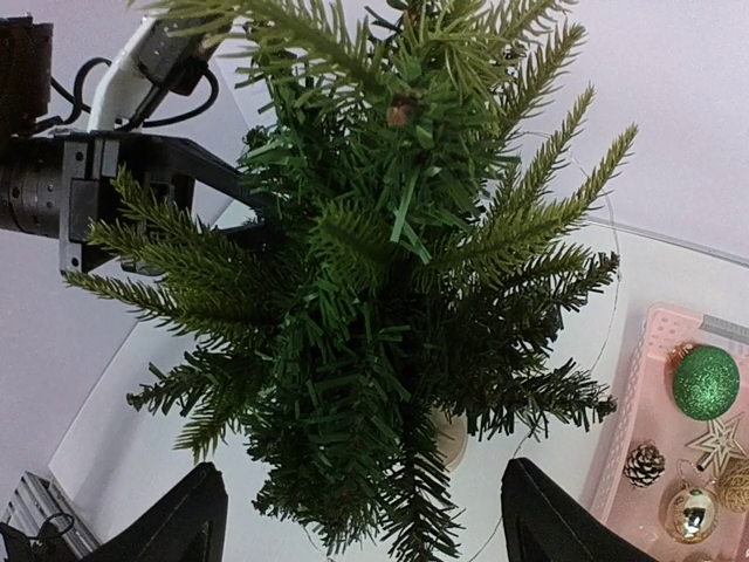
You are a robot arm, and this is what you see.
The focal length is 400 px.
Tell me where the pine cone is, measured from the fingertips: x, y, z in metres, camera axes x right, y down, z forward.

0.262, 0.117, 0.194

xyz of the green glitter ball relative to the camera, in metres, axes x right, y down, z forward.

0.329, 0.095, 0.285

